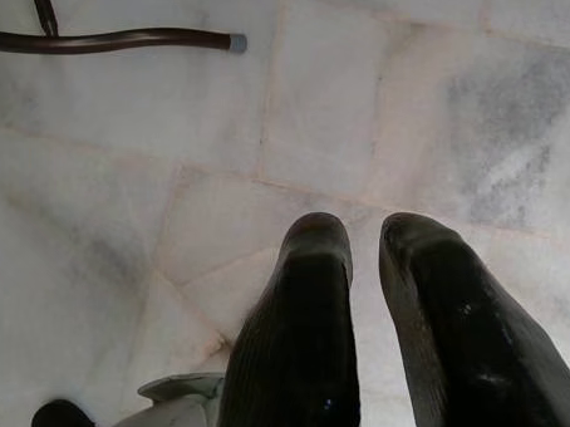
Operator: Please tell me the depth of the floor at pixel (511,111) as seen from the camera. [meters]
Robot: The camera is 0.648 meters from the floor at pixel (511,111).
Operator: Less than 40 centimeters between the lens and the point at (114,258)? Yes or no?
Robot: no
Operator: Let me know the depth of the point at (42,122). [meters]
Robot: 0.756 meters from the camera.
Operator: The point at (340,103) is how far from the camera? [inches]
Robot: Maybe 26.8 inches.
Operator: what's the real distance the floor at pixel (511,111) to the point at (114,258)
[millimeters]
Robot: Straight line: 569 millimeters.
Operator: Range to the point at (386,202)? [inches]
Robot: Close to 25.9 inches.
